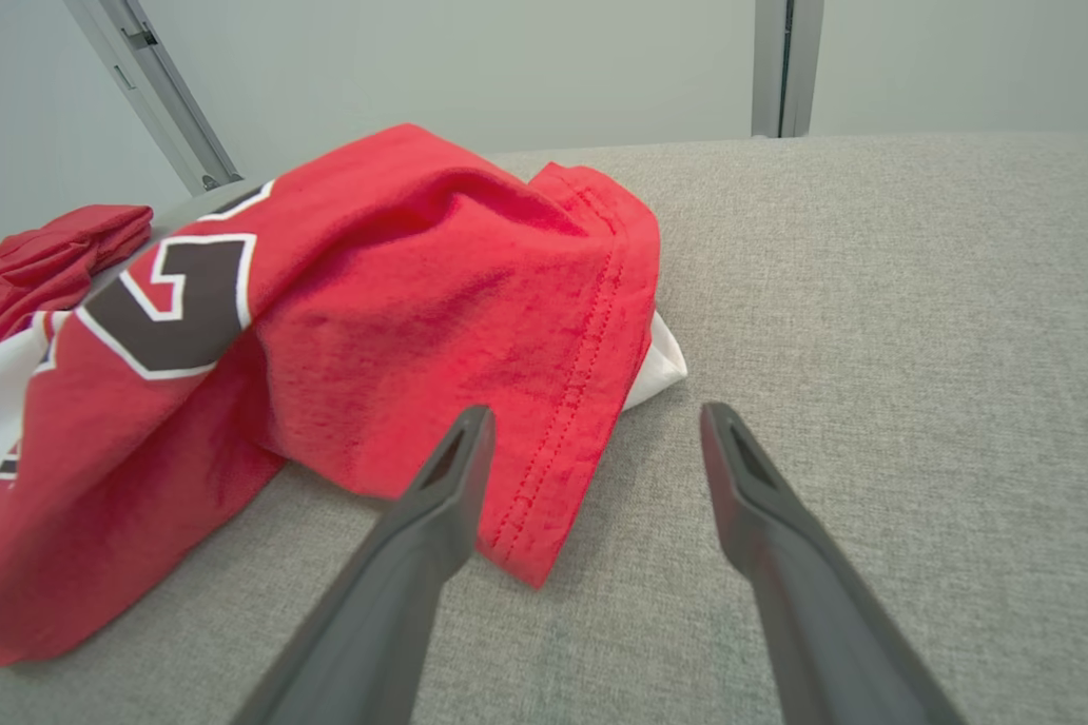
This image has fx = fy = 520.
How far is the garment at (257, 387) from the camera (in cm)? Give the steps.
Real size: about 18.7 cm
Edges: (23, 422), (649, 329)
Size in the image = sqrt((649 - 23)^2 + (422 - 329)^2) = 633 px
Distance from the camera = focal length * real size / size in the image = 520 * 18.7 / 633 = 15.4 cm
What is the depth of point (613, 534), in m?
0.16
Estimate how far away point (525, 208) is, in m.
0.18
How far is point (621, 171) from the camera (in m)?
0.35
